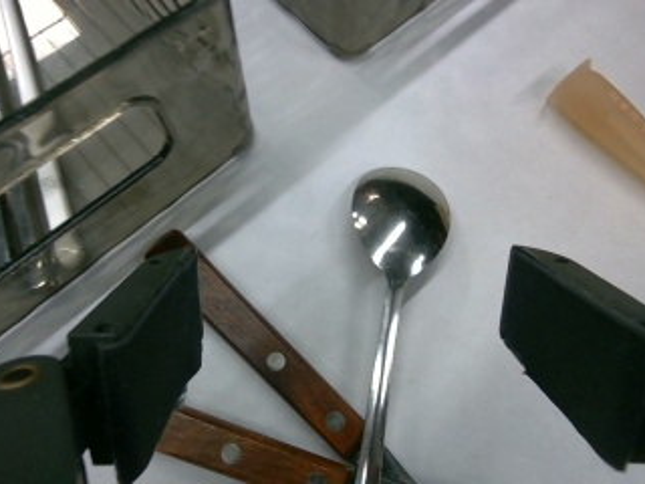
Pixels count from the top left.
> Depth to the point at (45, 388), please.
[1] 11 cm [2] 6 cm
[2] 6 cm
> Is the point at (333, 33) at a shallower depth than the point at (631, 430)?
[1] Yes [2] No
[2] No
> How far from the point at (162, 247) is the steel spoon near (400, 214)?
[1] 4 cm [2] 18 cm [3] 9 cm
[3] 9 cm
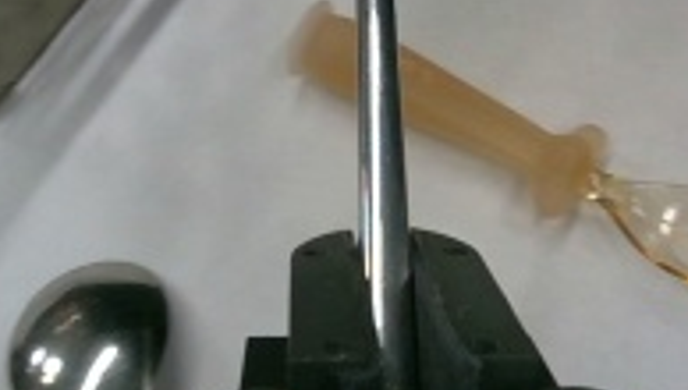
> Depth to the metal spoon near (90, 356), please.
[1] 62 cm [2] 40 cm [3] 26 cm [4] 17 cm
[4] 17 cm
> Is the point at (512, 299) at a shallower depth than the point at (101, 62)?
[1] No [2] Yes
[2] Yes
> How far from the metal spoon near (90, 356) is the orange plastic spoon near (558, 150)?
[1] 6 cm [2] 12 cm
[2] 12 cm
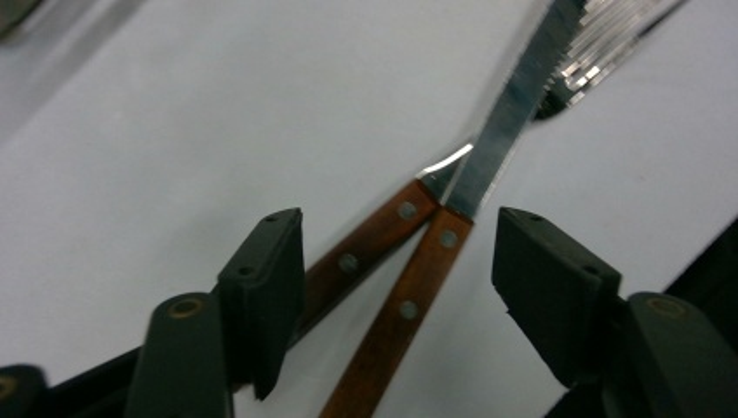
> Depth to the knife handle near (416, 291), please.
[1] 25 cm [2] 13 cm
[2] 13 cm
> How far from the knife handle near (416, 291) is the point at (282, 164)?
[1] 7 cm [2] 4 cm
[1] 7 cm
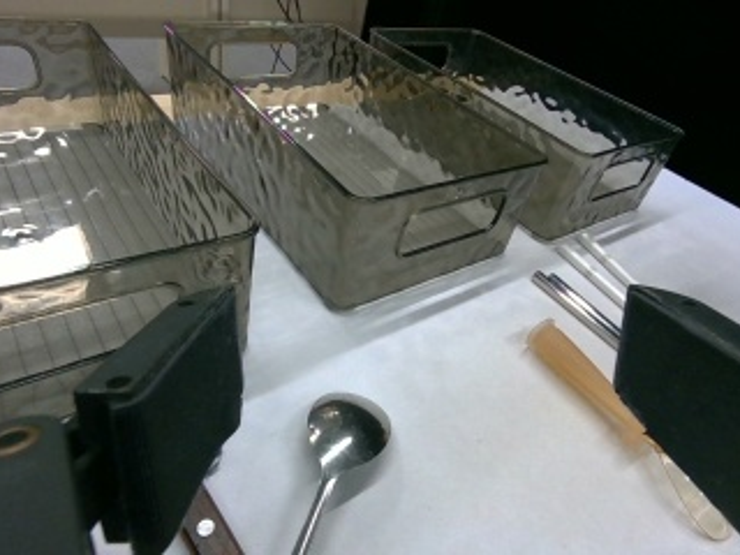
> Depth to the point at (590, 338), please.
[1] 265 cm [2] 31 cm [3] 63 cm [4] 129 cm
[2] 31 cm
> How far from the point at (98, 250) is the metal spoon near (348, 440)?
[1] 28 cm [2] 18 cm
[2] 18 cm
